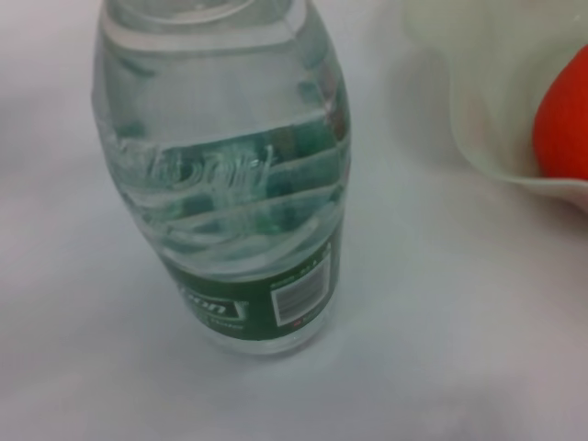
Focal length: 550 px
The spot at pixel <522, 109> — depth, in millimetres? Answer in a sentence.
Measured from the camera, the spot at pixel <522, 109> is 269 mm away.
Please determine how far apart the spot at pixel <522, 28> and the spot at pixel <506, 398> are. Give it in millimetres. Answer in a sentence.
The direct distance between the spot at pixel <522, 28> and the spot at pixel <506, 398> works out to 185 mm.
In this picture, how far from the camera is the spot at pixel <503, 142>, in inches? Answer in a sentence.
The range from the camera to the spot at pixel <503, 142> is 10.2 in.
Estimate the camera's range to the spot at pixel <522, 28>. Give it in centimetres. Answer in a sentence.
The camera is separated from the spot at pixel <522, 28> by 28.6 cm.
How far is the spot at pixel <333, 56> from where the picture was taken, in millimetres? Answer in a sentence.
In this image, the depth of the spot at pixel <333, 56> is roughly 289 mm.
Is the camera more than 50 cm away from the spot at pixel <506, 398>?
No.
